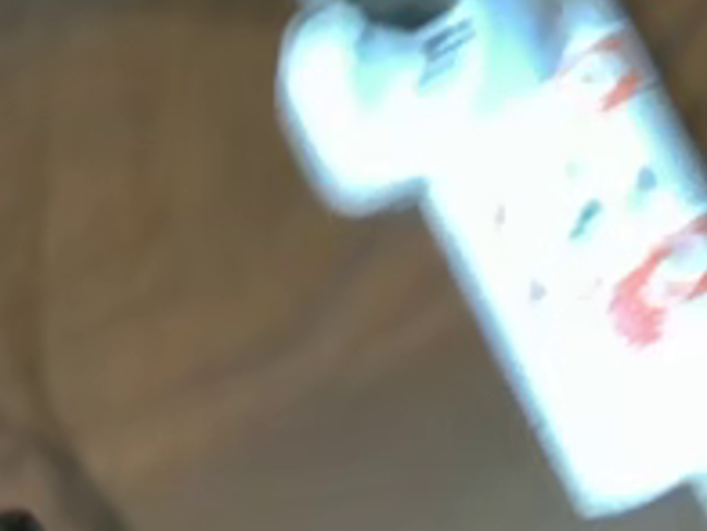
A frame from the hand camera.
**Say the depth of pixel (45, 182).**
41.2cm.

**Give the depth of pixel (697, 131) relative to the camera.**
32.9cm.

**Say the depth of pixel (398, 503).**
36.6cm.

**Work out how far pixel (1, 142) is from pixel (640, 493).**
23.8cm.

